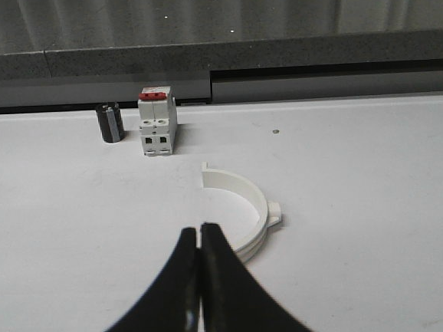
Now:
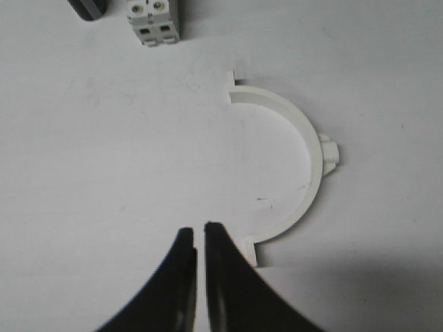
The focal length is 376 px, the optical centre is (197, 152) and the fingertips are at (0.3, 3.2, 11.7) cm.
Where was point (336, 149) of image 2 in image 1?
[279, 207]
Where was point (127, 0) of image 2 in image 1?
[142, 118]
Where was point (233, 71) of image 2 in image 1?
[206, 163]
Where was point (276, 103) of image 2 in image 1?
[237, 179]
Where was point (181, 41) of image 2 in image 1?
[172, 154]
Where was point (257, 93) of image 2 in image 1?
[223, 173]
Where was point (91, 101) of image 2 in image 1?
[95, 182]
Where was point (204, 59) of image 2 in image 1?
[187, 164]
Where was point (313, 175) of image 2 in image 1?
[258, 222]
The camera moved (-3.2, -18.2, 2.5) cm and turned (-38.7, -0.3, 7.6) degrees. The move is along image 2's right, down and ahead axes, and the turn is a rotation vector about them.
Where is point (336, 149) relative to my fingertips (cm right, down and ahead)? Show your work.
In image 1: (279, 207)
Lens distortion: small
Corrected for the turn = (279, 207) rotated by (38.7, 0.3, -7.6) degrees = (283, -82)
Parallax in y = -82 − 149 = -231 px
Pixels from centre = -82 − 152 = -234 px
Depth = (focal length × move down − pixels from centre × move ahead) ÷ parallax = (376 × (-18.2) − (-234) × 2.5) ÷ (-231) = (-6843.2 − (-585)) ÷ (-231) = -6258.2 ÷ (-231) = 27.1 cm
Right of the camera = (x − centre x) × depth ÷ focal length = (336 − 197) × 27.1 ÷ 376 = 10.0 cm
Down from the camera = (y − centre y) × depth ÷ focal length = (149 − 152) × 27.1 ÷ 376 = -0.2 cm
Offset = (right, down, depth) − fingertips = (10.0, -0.2, 27.1) − (0.3, 3.2, 11.7) = (9.7, -3.4, 15.4) cm
Would closing now pinch that exact spot? no
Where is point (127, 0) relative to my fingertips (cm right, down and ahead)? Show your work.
In image 1: (142, 118)
Lens distortion: small
Corrected for the turn = (142, 118) rotated by (38.7, 0.3, -7.6) degrees = (97, -195)
Parallax in y = -195 − 0 = -195 px
Pixels from centre = -195 − 152 = -347 px
Depth = (focal length × move down − pixels from centre × move ahead) ÷ parallax = (376 × (-18.2) − (-347) × 2.5) ÷ (-195) = (-6843.2 − (-867.5)) ÷ (-195) = -5975.7 ÷ (-195) = 30.6 cm
Right of the camera ≈ -5.6 cm
Down from the camera ≈ -12.2 cm
Offset = (right, down, depth) − fingertips = (-5.6, -12.2, 30.6) − (0.3, 3.2, 11.7) = (-5.9, -15.4, 18.9) cm
Would closing now pinch that exact spot? no
